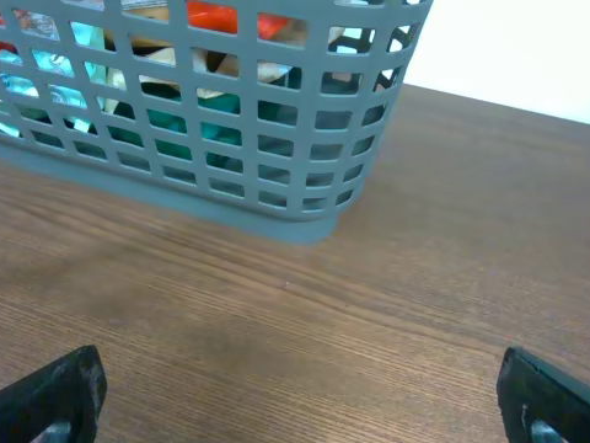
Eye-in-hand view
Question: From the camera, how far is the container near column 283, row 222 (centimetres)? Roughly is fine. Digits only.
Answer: 30

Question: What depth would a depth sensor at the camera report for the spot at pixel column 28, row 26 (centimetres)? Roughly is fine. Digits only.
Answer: 24

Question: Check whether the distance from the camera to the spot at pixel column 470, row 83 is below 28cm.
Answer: No.

